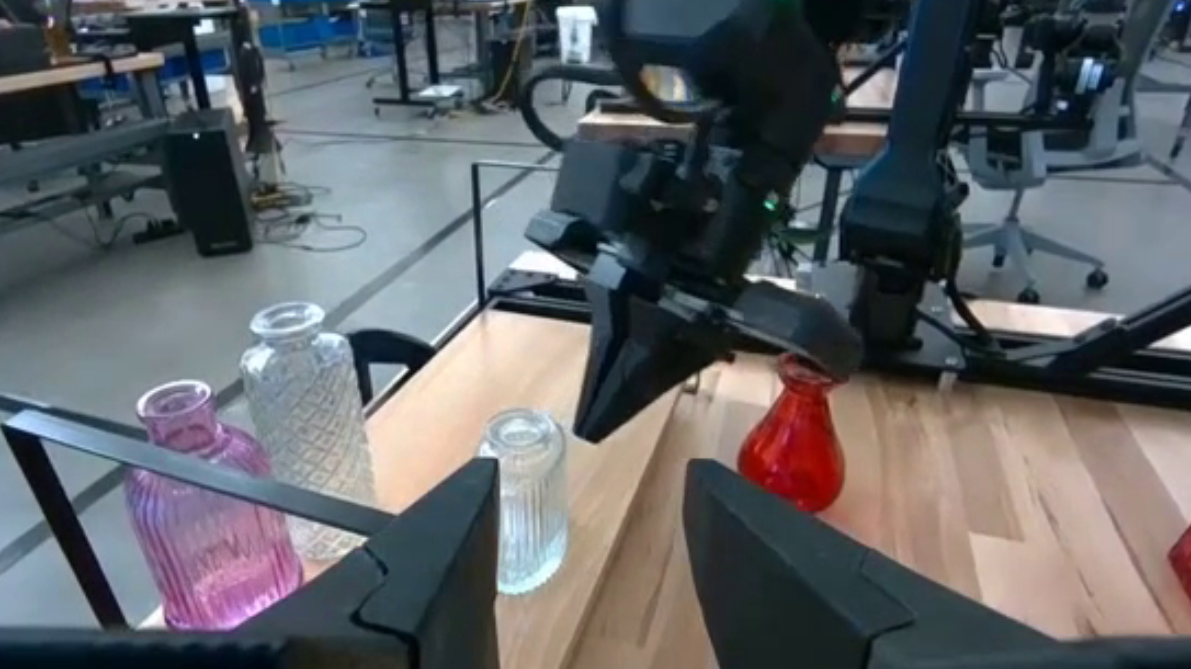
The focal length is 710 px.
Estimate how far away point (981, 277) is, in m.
2.87
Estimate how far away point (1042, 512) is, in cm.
46.5
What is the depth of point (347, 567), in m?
0.07
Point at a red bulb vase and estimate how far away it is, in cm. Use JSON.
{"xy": [788, 457], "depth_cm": 45.4}
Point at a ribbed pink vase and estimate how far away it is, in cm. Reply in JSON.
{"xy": [218, 549], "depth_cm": 30.4}
